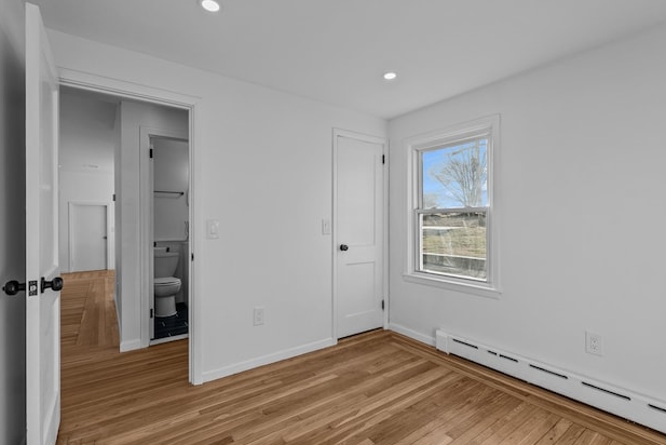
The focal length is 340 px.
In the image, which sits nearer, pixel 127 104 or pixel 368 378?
pixel 368 378

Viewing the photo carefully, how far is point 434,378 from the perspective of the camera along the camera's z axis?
8.62ft

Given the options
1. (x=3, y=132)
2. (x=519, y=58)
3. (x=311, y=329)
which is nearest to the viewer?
(x=3, y=132)

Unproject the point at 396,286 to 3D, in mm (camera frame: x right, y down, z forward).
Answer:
(692, 698, 3691)

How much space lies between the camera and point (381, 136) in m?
3.72

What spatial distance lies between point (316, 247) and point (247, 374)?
1.22m

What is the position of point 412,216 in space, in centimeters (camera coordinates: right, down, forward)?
(84, -6, 355)

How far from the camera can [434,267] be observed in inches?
134

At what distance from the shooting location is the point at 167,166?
15.2 feet

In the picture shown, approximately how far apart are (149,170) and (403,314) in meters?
2.99

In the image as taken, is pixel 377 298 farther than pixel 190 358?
Yes

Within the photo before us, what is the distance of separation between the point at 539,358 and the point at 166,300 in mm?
3909

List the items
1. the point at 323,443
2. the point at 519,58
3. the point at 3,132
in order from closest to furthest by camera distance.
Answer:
the point at 3,132 < the point at 323,443 < the point at 519,58

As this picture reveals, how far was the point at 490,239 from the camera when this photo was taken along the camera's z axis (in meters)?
2.86

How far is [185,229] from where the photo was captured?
4888 millimetres

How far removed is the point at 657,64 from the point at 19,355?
380 centimetres

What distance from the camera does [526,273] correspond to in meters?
2.59

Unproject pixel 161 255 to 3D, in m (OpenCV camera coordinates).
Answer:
(-2.24, 0.43, 4.41)

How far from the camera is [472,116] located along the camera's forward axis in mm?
2933

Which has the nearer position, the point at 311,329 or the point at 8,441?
the point at 8,441

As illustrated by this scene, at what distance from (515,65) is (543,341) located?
2019mm

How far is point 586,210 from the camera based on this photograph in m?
2.26

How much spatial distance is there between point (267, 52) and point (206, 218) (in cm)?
127
